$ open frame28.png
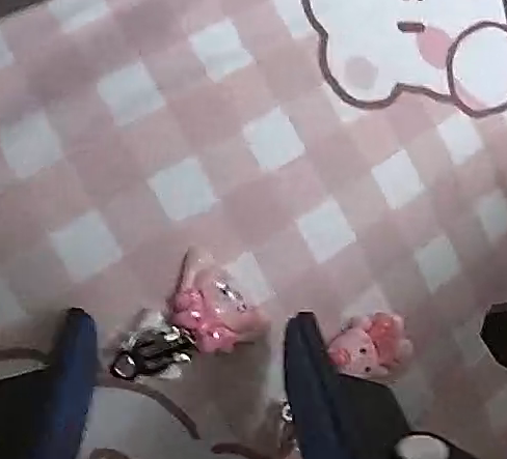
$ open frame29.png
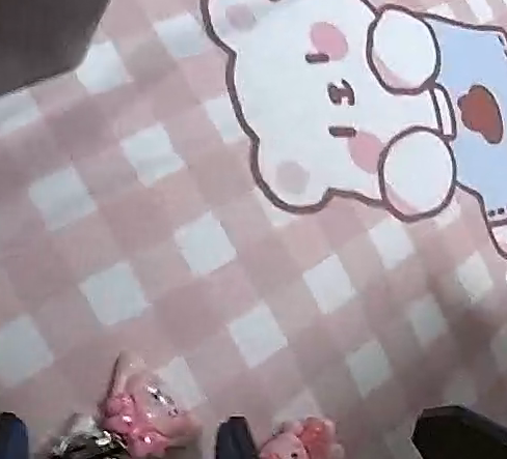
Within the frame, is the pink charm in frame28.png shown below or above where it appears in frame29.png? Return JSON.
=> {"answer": "above"}
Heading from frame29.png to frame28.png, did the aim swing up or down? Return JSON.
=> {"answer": "down"}
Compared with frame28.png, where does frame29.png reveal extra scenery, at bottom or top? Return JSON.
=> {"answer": "top"}
